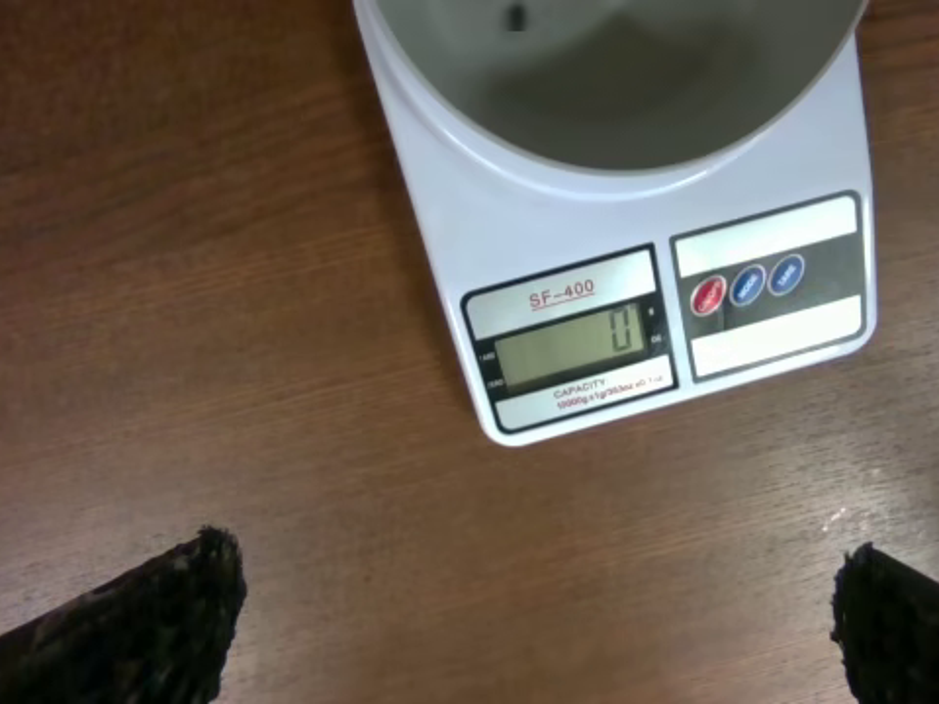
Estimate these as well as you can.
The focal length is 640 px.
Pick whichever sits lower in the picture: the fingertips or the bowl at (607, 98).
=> the fingertips
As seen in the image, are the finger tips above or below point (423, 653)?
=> above
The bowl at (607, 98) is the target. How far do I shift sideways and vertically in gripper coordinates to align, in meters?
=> right: 0.017 m; up: 0.058 m
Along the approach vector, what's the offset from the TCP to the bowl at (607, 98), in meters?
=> 0.125 m
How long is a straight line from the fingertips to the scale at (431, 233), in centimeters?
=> 13.8 cm
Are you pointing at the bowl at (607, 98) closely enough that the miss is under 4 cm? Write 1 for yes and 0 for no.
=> 0
